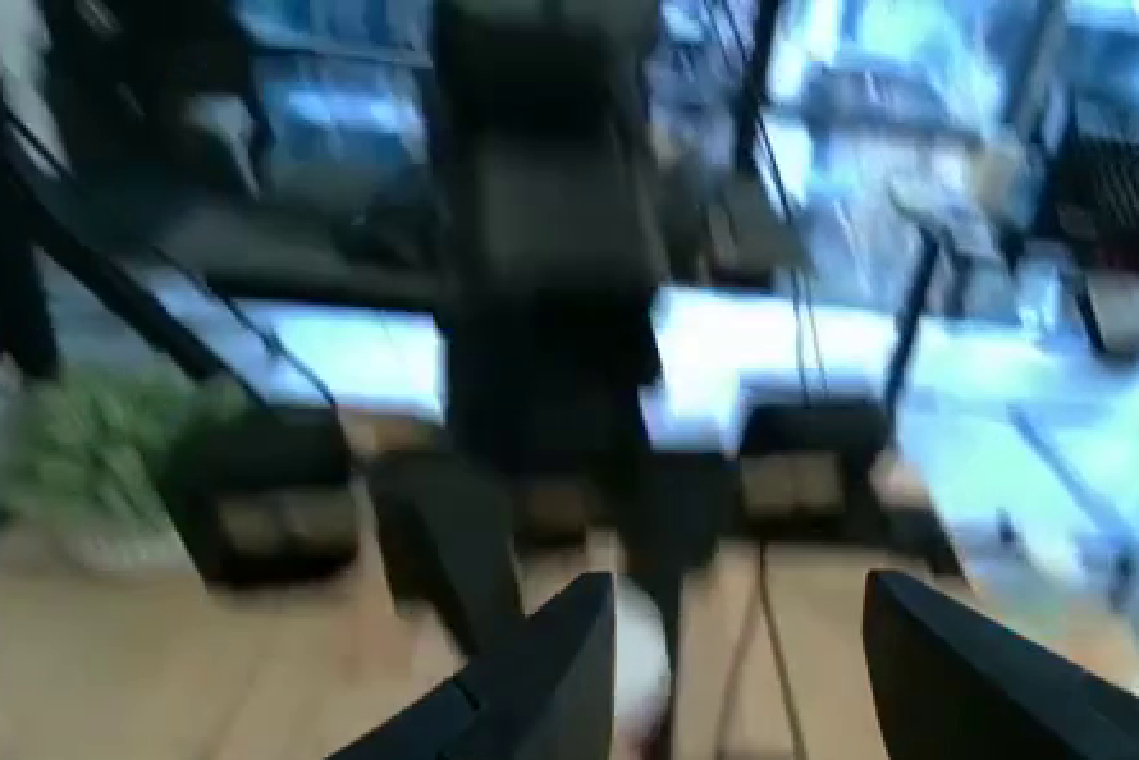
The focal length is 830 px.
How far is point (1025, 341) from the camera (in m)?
3.963
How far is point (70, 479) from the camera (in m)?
0.508
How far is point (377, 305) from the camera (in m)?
0.964
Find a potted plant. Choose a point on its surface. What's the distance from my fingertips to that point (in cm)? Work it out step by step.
Where the fingertips would meet: pixel (753, 602), depth ≈ 10.9 cm
Potted plant: pixel (103, 420), depth ≈ 51.8 cm
Forward = object depth - fingertip depth = 51.8 - 10.9 = 40.9 cm
Right of the fingertips ≈ -36.9 cm
Down from the fingertips ≈ -4.4 cm
Straight-line distance = sqrt(forward^2 + right^2 + down^2) = sqrt(40.9^2 + (-36.9)^2 + (-4.4)^2) = 55.3 cm
